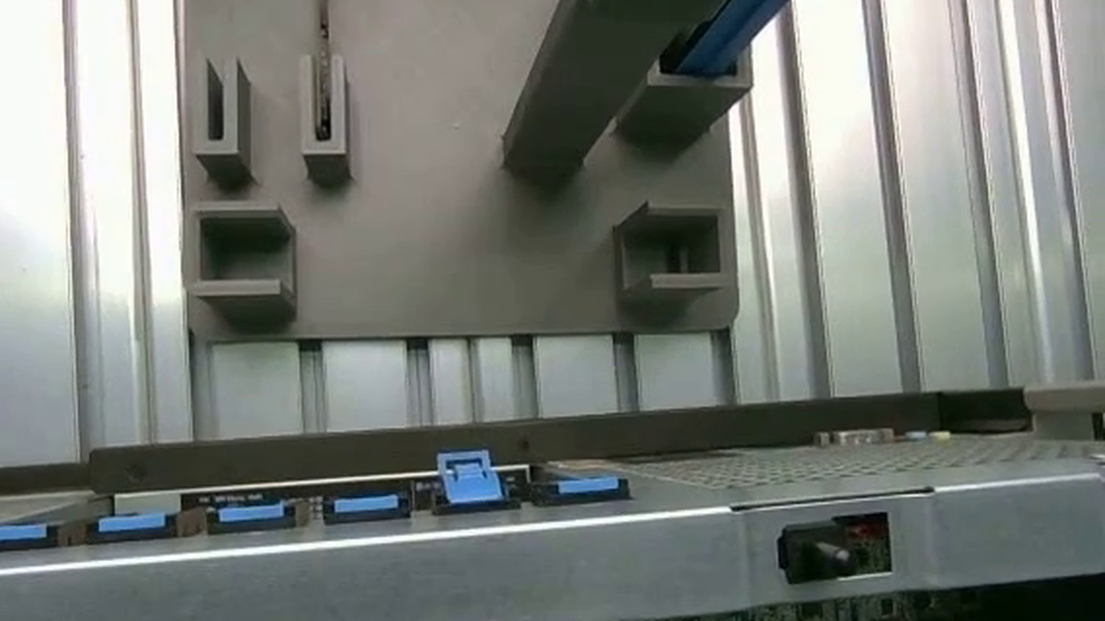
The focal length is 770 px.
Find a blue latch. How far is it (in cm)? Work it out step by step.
Position in the image: (467, 474)
Edges: (443, 480), (495, 474)
Span in the image = √((495 - 443)² + (480 - 474)²) = 52 px
Physical span ≈ 1.1 cm
Distance = focal length × physical span / span in the image = 770 × 1.1 / 52 = 16.3 cm
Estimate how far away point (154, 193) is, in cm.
28.8
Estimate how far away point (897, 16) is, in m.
0.324
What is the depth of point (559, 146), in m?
0.277
